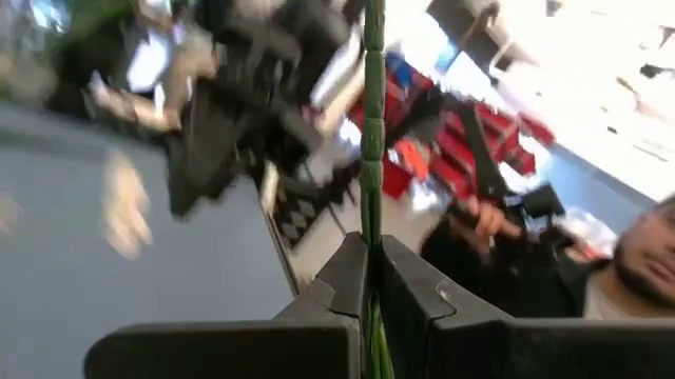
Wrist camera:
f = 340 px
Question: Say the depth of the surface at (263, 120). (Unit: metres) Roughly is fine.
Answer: 0.26 metres

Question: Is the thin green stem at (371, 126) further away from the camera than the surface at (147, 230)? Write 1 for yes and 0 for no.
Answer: 0

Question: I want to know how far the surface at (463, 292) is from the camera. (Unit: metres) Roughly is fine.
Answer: 0.07 metres

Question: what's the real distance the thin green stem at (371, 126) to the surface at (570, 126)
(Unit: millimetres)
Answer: 5546 millimetres

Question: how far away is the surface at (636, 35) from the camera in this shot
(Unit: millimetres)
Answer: 4094 millimetres

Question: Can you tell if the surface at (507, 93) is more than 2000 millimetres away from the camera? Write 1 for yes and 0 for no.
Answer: 1

